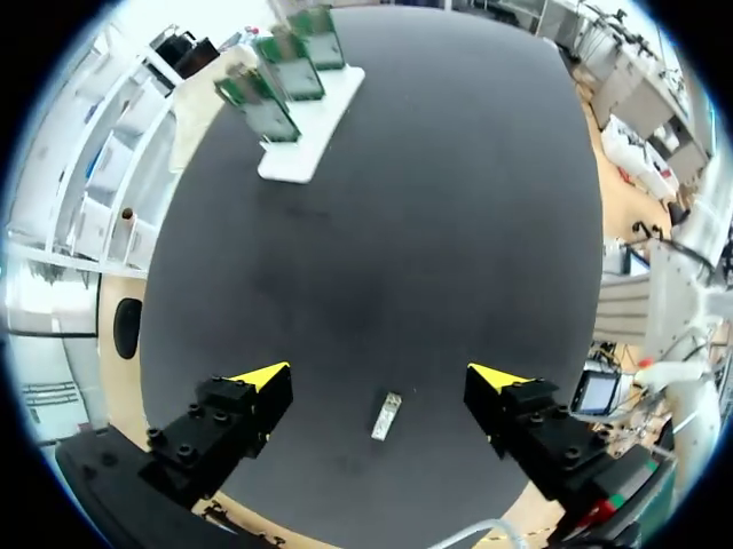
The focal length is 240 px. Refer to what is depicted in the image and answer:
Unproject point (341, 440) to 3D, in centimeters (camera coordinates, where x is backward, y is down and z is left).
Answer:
(-22.0, 17.8, 3.9)

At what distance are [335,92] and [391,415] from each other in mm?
429

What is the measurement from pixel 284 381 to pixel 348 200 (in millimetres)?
208

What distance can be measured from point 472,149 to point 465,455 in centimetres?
35.8

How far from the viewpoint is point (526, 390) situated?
2.72 inches

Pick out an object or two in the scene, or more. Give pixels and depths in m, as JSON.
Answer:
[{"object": "optical module", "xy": [388, 415], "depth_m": 0.212}]

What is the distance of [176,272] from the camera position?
0.907 ft

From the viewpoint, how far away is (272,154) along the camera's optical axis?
0.885 feet

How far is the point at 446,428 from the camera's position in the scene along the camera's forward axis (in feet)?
0.69

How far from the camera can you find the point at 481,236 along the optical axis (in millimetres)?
233

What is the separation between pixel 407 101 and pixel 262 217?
0.823 ft

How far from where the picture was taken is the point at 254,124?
7.84 inches

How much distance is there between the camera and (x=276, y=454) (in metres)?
0.22

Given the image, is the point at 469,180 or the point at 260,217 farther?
the point at 260,217

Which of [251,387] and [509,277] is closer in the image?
[251,387]

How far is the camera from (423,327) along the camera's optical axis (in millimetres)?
228

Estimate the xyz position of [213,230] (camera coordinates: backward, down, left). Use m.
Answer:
(-0.275, -0.069, 0.228)

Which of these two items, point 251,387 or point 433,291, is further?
point 433,291
